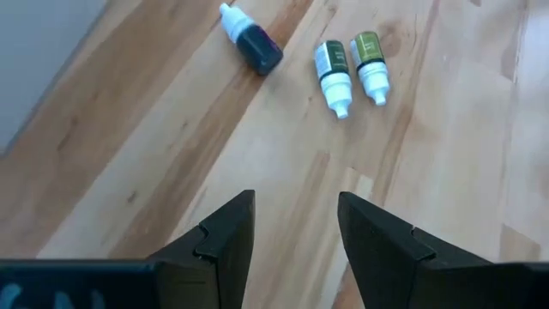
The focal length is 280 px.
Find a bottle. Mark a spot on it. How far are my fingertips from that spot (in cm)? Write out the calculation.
Where the fingertips would meet: at (302, 205), depth ≈ 11.0 cm
Bottle: at (260, 51), depth ≈ 16.3 cm
Ahead = object depth − fingertip depth = 16.3 − 11.0 = 5.3 cm
Right of the fingertips ≈ -2.0 cm
Down from the fingertips ≈ -8.1 cm
Straight-line distance = √(ahead² + right² + down²) = √(5.3² + (-2.0)² + (-8.1)²) = 9.9 cm
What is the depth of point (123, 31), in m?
0.16
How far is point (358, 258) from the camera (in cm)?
8.9
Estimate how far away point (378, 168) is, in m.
0.17
